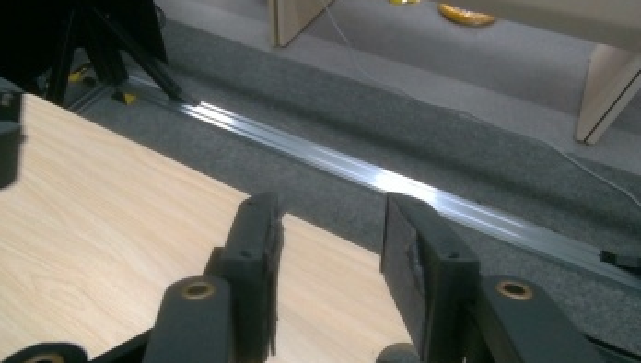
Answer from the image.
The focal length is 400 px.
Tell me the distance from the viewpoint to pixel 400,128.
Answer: ~139.2cm
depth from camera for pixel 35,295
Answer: ~31.6cm
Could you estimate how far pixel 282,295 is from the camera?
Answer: ~32.9cm
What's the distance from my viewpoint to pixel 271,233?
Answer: ~8.4cm
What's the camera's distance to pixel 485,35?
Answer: ~178.8cm
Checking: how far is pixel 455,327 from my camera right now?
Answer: ~7.4cm
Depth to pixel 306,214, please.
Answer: ~114.5cm
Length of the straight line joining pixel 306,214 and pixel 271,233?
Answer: ~106.5cm
